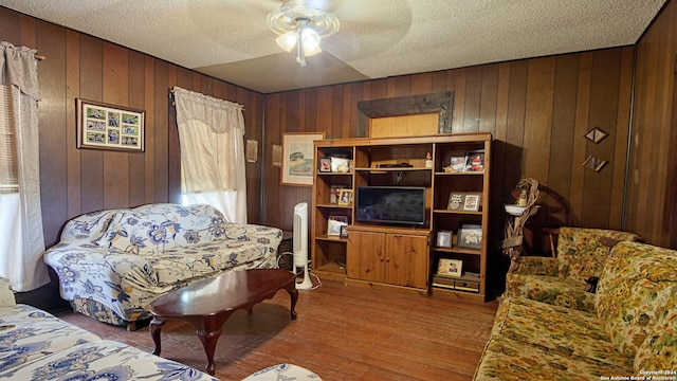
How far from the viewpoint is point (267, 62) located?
3611 mm

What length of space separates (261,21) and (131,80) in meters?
1.64

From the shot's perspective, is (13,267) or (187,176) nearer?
(13,267)

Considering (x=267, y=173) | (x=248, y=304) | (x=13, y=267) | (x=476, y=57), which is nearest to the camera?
(x=248, y=304)

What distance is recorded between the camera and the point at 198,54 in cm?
341

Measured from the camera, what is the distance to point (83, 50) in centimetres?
297

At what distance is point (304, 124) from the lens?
4676 millimetres

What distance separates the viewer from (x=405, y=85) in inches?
156

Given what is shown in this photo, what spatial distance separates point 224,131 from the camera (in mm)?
4266

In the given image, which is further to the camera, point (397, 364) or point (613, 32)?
point (613, 32)

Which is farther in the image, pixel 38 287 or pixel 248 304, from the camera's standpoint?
pixel 38 287

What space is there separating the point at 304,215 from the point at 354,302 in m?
1.10

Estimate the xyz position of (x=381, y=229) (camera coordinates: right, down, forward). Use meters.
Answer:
(0.47, 0.42, 3.63)

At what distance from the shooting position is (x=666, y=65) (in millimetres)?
2264

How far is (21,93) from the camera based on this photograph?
102 inches

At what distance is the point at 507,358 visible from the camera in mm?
1427

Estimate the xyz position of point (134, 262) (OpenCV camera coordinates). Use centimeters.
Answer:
(-148, 53, 243)

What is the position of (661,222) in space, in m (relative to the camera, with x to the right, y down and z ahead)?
(2.12, 0.21, 2.19)

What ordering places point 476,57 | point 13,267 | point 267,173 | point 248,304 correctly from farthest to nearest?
point 267,173, point 476,57, point 13,267, point 248,304

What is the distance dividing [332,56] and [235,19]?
1.09 m

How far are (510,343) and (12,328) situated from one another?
2.34 metres

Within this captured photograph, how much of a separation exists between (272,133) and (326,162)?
125 cm

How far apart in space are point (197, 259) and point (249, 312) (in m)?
0.64
